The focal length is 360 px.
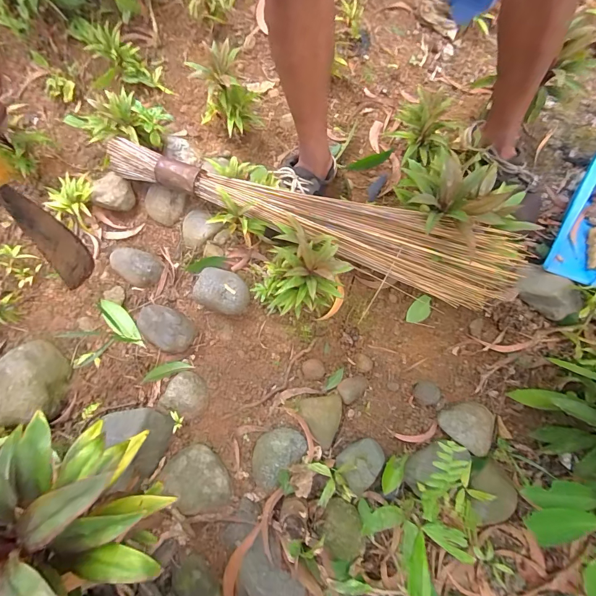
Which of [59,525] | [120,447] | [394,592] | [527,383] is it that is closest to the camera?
[59,525]

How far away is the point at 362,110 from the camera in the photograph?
2.651 ft

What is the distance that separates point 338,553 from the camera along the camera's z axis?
54.4 cm

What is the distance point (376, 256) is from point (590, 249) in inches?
16.09

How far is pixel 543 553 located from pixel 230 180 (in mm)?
859

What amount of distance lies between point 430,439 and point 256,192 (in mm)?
542

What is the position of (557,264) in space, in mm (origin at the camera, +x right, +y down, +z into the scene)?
(474, -61, 654)

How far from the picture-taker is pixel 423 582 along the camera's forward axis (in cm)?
46.9

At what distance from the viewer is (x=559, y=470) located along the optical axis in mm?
653

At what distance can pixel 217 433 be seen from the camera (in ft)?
2.05

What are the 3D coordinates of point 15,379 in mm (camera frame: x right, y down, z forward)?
(-462, 134, 586)

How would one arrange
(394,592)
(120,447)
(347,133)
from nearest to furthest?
1. (120,447)
2. (394,592)
3. (347,133)

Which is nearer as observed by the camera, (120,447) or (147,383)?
(120,447)

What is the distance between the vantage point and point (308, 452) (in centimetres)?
59.8

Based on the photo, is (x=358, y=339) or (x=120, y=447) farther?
(x=358, y=339)

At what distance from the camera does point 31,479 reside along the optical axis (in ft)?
0.82

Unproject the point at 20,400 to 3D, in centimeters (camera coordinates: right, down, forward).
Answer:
(-44.2, 16.4, 57.1)

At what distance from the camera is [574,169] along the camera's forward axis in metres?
0.72

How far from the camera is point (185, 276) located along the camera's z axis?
716 mm

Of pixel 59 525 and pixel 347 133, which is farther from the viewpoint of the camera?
pixel 347 133

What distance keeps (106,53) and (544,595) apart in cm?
136.9

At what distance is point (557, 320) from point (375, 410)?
1.263ft

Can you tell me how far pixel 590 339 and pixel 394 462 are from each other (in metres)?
0.44
